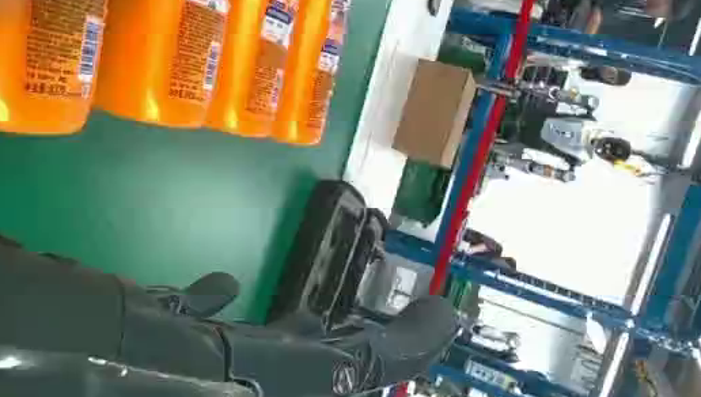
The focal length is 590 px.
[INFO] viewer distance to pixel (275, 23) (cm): 45.8
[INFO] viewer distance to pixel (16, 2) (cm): 23.3
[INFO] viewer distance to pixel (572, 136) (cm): 404.7
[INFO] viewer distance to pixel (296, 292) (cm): 88.6
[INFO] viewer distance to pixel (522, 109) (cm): 424.9
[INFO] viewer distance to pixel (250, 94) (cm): 45.8
